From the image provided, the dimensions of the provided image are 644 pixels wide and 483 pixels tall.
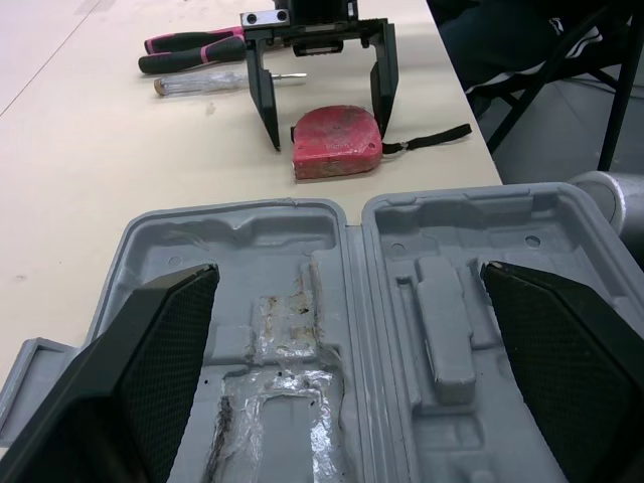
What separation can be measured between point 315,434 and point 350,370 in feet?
0.091

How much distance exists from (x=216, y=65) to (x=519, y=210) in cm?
30.4

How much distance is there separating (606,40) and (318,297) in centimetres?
102.2

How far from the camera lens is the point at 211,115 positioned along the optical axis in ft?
1.063

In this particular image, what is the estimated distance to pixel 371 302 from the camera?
0.588ft

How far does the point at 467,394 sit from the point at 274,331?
0.086 m

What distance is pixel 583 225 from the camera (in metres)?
0.198

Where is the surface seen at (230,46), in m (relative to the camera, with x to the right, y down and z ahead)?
(-0.080, -0.181, 0.356)

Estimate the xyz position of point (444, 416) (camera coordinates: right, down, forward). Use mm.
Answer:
(49, 67, 153)

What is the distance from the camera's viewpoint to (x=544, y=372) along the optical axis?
75 mm

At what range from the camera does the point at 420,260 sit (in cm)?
19.3

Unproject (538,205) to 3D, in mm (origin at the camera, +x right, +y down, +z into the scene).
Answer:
(114, -21, 202)

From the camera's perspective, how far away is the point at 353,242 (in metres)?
0.200

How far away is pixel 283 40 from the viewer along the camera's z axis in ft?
0.844

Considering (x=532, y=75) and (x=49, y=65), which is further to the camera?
(x=532, y=75)

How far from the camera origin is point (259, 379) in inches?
6.65

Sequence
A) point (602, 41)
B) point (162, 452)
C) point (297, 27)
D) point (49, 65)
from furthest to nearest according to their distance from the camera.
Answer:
point (602, 41) > point (49, 65) > point (297, 27) > point (162, 452)

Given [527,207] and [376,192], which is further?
[376,192]

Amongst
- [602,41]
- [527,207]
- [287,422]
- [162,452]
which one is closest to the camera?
[162,452]

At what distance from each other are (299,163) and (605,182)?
218 mm

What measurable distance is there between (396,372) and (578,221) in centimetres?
12.7

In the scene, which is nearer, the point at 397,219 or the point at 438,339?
the point at 438,339

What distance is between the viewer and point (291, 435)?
15.5 centimetres
